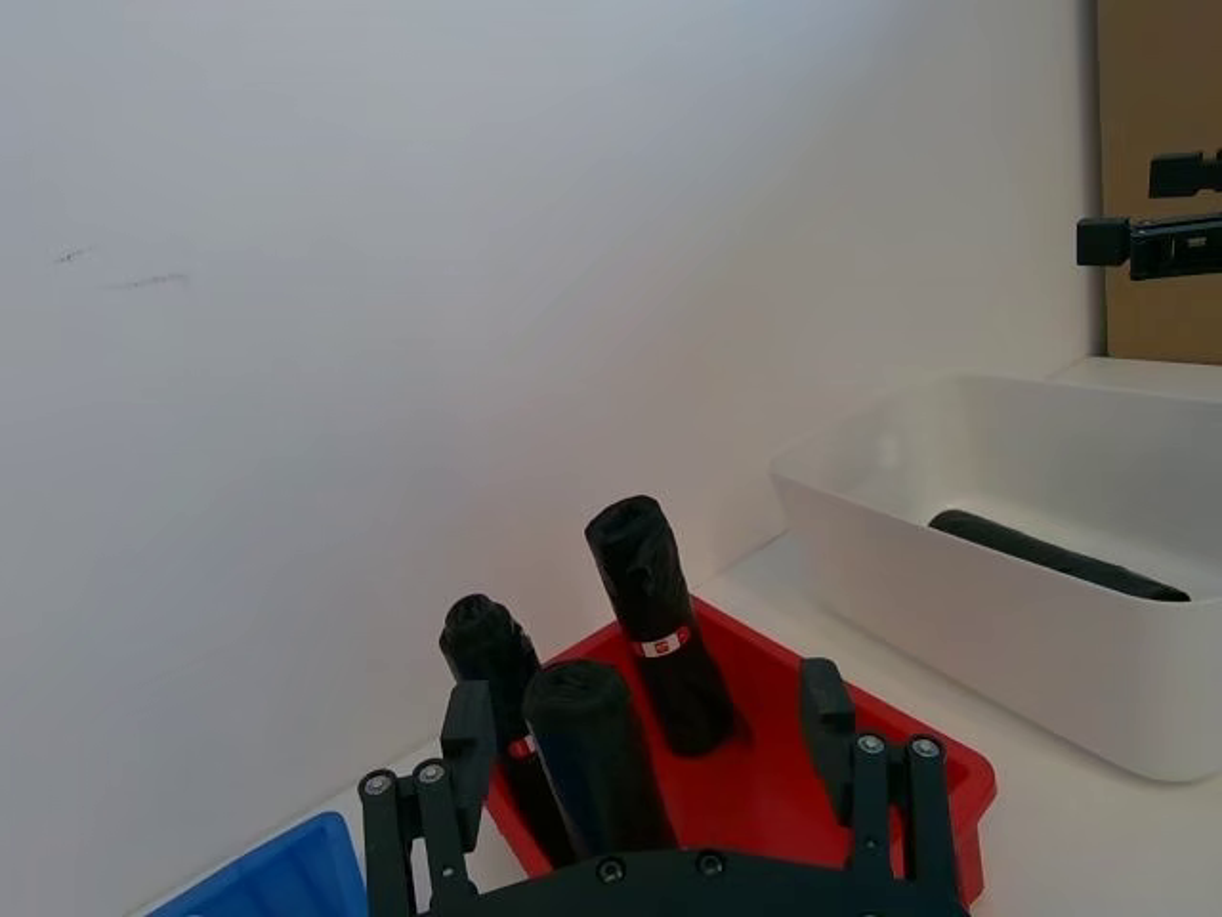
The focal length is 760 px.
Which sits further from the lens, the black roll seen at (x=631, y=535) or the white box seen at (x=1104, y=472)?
The white box
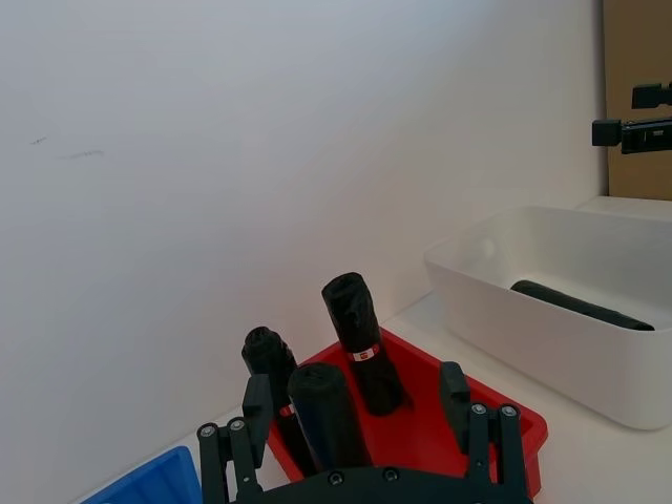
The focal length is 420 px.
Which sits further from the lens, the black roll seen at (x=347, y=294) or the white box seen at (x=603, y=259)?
The white box
